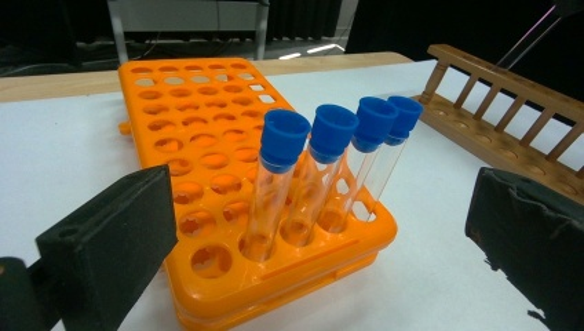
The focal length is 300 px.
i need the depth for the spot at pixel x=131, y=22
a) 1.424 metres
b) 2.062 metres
a
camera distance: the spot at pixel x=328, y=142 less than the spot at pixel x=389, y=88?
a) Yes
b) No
a
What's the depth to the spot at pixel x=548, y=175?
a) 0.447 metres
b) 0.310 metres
b
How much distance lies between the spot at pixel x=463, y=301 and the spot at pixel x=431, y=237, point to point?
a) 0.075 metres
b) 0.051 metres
b
